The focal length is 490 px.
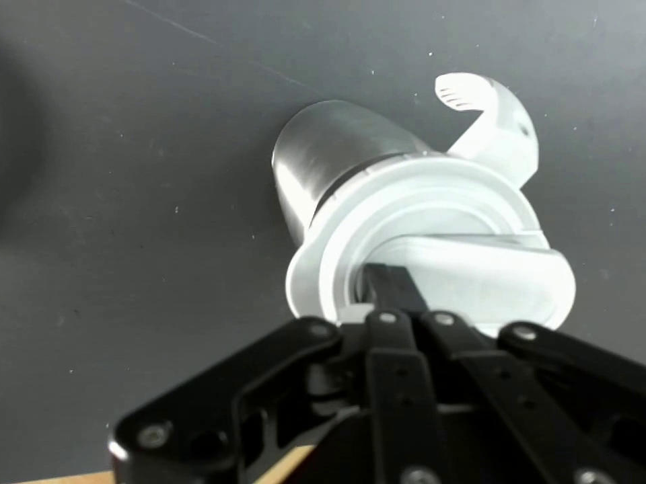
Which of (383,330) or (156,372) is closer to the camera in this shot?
(383,330)

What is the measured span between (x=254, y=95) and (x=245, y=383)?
12.51 inches

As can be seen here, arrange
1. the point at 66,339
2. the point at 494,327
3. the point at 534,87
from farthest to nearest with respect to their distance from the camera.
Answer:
the point at 66,339 → the point at 534,87 → the point at 494,327

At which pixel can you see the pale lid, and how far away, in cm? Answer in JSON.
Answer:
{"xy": [445, 194], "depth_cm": 17.5}

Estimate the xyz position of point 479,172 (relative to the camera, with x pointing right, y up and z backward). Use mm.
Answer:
(54, 24, -174)

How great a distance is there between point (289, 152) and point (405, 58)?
0.12 metres

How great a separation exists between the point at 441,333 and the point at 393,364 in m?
0.03

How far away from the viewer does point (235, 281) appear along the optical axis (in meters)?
0.43

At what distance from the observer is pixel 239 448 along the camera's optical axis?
0.09 m

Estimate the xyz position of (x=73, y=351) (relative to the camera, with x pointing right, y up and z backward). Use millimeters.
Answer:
(-226, -99, -435)

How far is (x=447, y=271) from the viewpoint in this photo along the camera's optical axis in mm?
170

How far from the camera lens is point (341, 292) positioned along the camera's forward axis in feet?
0.58

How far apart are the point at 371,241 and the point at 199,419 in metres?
0.10

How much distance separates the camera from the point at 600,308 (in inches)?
18.83

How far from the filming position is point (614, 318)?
1.586 feet

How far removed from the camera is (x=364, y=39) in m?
0.37

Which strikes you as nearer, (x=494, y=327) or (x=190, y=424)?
(x=190, y=424)

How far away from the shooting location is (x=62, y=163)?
0.38 meters
